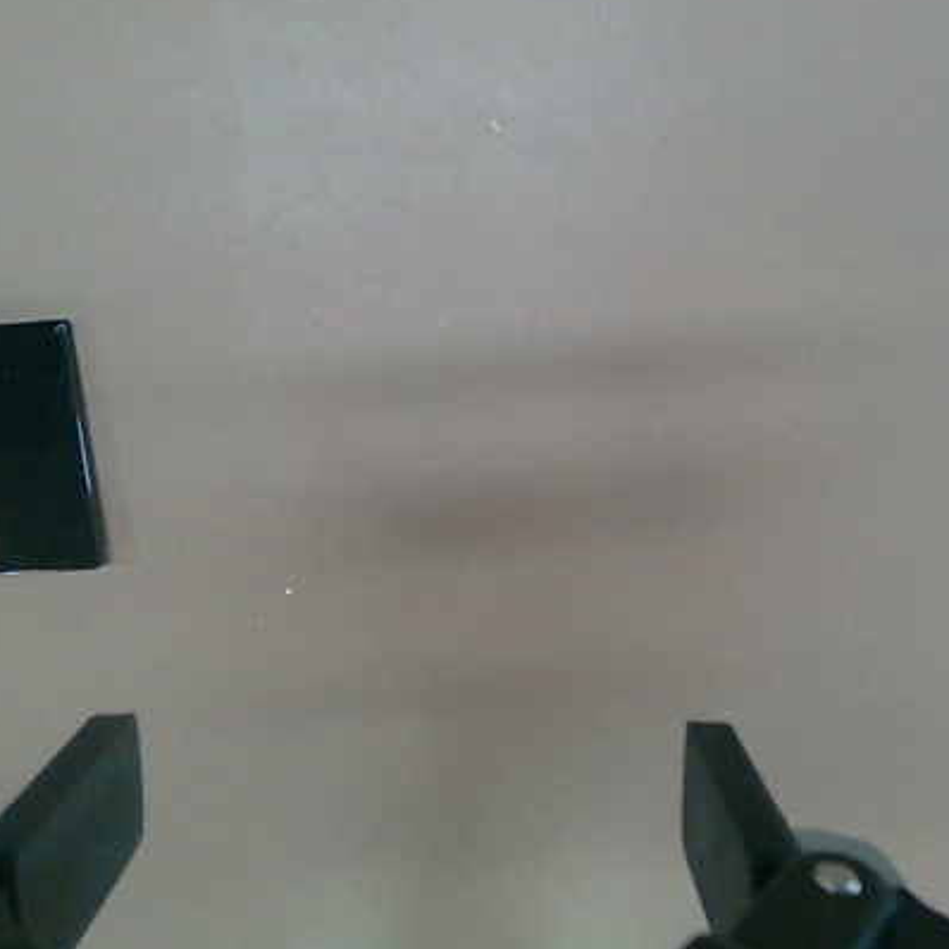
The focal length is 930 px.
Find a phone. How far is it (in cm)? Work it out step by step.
Location: (17, 373)
Opposite edges: (9, 325), (47, 567)
Span in the image = sqrt((47 - 9)^2 + (567 - 325)^2) = 245 px
True span ≈ 15.5 cm
Distance = focal length * true span / span in the image = 930 * 15.5 / 245 = 58.8 cm
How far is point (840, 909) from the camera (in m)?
0.099
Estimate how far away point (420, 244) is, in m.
0.548
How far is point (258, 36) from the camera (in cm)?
52.2
